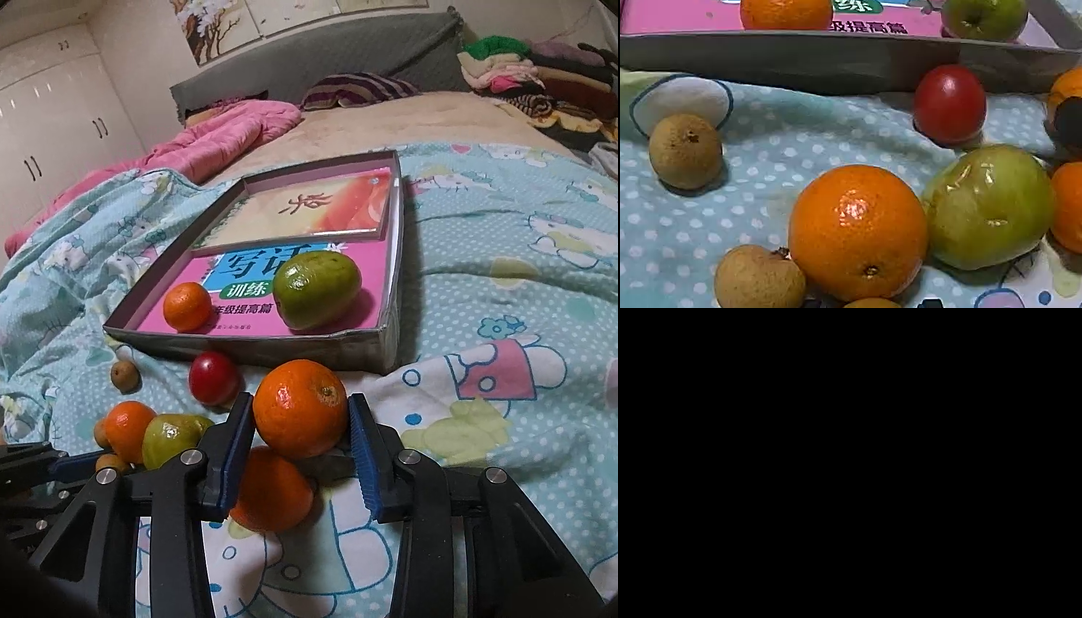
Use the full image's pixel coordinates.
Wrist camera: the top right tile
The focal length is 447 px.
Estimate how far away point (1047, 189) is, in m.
0.14
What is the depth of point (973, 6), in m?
0.19
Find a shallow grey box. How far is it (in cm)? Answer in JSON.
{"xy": [807, 60], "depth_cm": 14.6}
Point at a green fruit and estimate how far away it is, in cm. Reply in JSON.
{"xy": [988, 207], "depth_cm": 12.7}
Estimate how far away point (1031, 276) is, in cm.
15.2
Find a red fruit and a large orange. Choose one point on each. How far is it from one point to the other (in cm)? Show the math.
Red fruit: at (950, 105), depth: about 15.7 cm
Large orange: at (859, 232), depth: about 11.1 cm
Gap across the image: about 5.2 cm
Depth gap = 15.7 - 11.1 = 4.6 cm
Total distance = sqrt(gap across the image^2 + depth gap^2) = sqrt(5.2^2 + 4.6^2) = 6.9 cm
